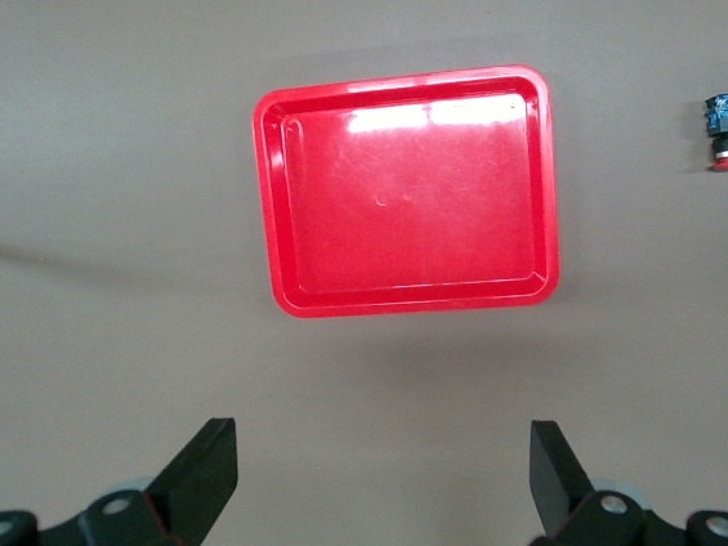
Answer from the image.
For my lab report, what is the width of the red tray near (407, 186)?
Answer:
32.9 centimetres wide.
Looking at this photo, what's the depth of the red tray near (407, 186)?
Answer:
The depth is 58.6 centimetres.
